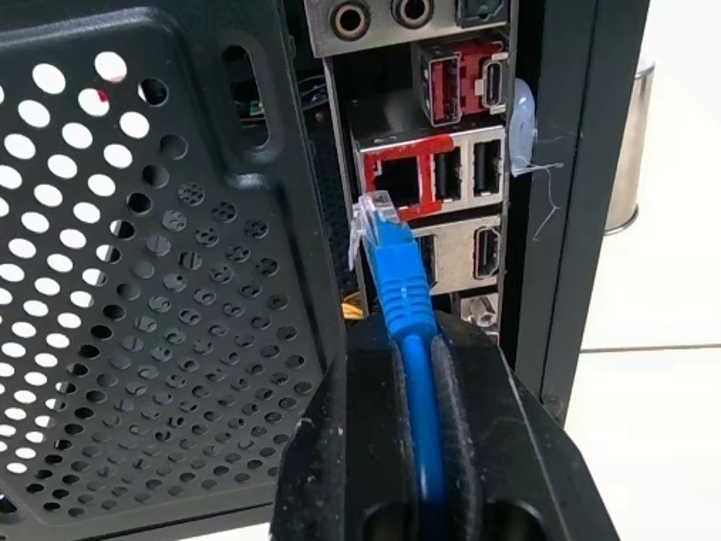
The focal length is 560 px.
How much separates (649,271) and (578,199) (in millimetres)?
155

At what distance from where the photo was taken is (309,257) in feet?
0.41

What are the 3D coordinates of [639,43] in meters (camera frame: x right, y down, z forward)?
(0.053, -0.043, 0.108)

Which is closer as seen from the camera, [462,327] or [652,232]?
[462,327]

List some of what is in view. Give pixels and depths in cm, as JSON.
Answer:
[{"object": "black computer tower", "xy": [114, 297], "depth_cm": 12.3}]

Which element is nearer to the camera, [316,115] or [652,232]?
[316,115]

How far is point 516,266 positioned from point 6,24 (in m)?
0.12

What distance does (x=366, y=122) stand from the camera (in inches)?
4.66

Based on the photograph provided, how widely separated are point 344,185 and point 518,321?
0.203 feet

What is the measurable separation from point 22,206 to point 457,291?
0.10 m

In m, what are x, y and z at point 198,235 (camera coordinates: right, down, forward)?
(-0.034, -0.007, 0.117)

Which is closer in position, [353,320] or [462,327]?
[462,327]

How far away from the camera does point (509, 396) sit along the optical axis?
0.07m

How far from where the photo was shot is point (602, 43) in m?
0.11

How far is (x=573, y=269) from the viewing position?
0.14 meters

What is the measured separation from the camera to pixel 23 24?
89 mm

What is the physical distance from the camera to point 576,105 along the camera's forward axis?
0.373 feet

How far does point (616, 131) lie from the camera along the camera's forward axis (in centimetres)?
11.8
